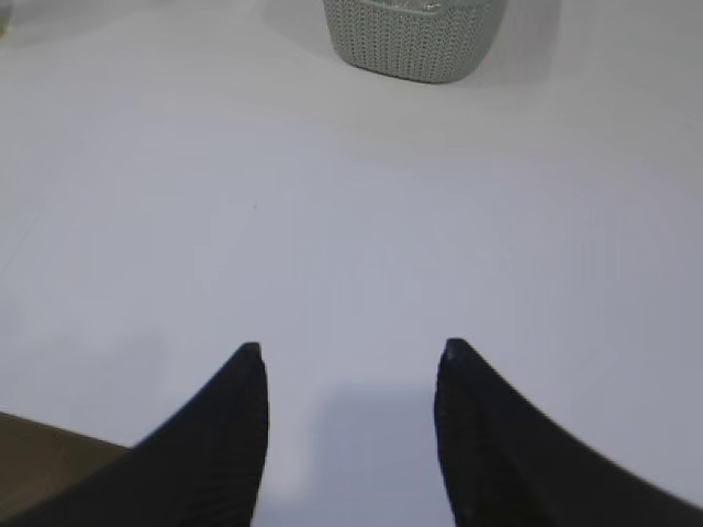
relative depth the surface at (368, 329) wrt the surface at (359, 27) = -93 mm
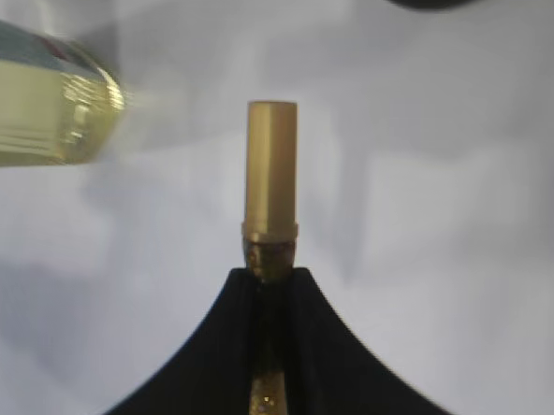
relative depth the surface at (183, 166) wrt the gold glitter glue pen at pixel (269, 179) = 154 mm
